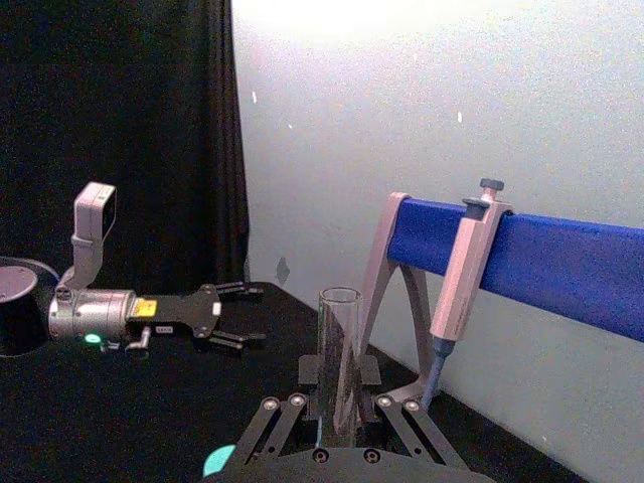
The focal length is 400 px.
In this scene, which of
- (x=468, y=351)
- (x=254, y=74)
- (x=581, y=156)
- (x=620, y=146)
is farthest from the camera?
(x=254, y=74)

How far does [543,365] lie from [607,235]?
219 mm

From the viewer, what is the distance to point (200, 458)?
412 mm

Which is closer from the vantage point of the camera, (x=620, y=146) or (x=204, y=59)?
(x=620, y=146)

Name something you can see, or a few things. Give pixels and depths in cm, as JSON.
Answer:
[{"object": "tube", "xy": [340, 352], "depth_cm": 14.1}]

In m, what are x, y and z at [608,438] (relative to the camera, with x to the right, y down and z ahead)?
(0.279, 0.190, 0.380)

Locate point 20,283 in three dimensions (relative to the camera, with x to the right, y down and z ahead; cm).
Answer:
(-31.1, 4.3, 40.9)

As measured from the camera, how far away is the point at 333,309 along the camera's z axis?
140mm

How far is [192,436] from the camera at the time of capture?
447mm

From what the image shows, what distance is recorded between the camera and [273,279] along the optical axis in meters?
1.01

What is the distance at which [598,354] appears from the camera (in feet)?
1.25

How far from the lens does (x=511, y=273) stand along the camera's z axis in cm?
31.5

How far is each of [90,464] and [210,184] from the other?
2.567 ft

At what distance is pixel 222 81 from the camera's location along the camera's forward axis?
40.83 inches

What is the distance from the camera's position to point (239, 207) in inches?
43.11

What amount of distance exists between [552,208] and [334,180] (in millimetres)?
399

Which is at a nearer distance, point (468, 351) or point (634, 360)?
point (634, 360)

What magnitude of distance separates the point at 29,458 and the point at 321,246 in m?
0.54
